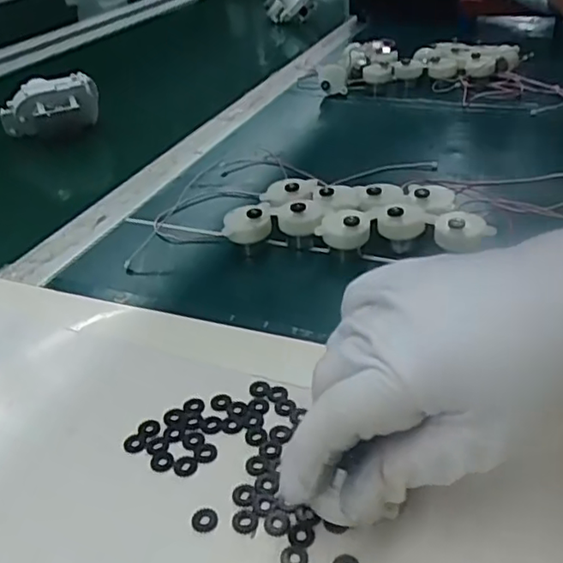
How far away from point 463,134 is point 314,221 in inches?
9.37

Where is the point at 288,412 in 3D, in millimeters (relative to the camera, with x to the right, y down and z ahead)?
(3, 65, 303)

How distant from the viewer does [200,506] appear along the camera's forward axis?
0.856 feet

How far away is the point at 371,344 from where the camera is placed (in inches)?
8.90

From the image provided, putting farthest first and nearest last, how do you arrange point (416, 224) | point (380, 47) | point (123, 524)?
point (380, 47), point (416, 224), point (123, 524)

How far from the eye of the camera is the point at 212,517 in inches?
10.11

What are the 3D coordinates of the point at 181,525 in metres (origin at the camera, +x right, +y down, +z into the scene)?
(-0.042, 0.101, 0.256)

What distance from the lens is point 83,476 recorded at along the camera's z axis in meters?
0.279

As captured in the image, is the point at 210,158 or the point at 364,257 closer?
the point at 364,257

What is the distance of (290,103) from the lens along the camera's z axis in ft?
2.180

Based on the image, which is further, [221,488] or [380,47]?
[380,47]

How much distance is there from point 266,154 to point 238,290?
19.5 centimetres

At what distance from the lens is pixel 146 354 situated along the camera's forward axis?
1.130 ft

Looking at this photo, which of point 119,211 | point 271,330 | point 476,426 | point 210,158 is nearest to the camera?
point 476,426

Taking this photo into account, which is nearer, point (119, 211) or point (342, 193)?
point (342, 193)

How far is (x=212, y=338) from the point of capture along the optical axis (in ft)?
1.162

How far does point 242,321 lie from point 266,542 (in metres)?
0.145

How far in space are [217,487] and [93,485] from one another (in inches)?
2.21

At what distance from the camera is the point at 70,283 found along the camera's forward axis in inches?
16.08

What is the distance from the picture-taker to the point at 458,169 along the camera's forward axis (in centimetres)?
51.3

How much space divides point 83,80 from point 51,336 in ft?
1.121

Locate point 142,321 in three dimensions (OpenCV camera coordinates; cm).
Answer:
(-8.3, 2.4, 36.9)

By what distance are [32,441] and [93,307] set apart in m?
0.105
